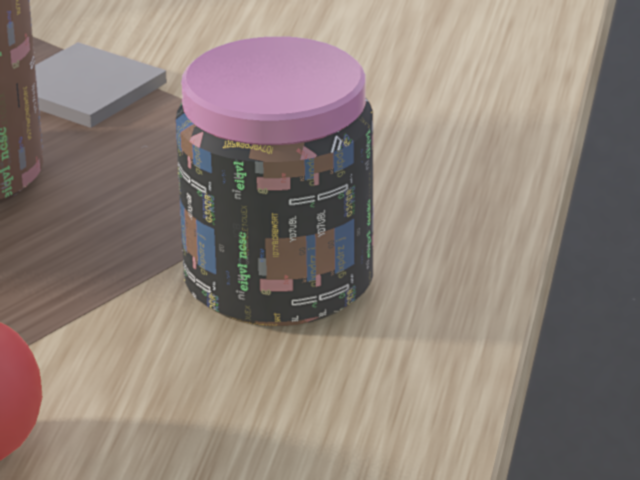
how much behind the jar located at (276, 180) is the tile located at (93, 83)
Measure in cm. -> 23.6 cm
Is distance camera to pixel (615, 369) smaller than 100 cm? Answer yes or no. -> no
which is nearer, pixel (609, 386) or pixel (367, 313) -> pixel (367, 313)
Tell me the distance from the viewpoint to pixel (239, 168). Measure in cm. -> 96.6 cm
Say the depth of pixel (52, 326). Measure in cm. -> 101.3 cm
